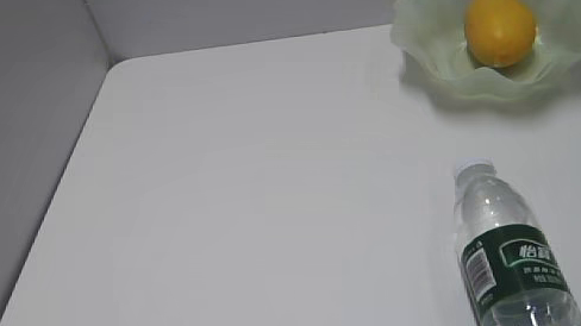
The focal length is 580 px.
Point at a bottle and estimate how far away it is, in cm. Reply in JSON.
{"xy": [525, 307], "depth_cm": 35.3}
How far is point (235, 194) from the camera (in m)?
0.53
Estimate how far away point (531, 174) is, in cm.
49.6
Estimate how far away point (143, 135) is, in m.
0.60
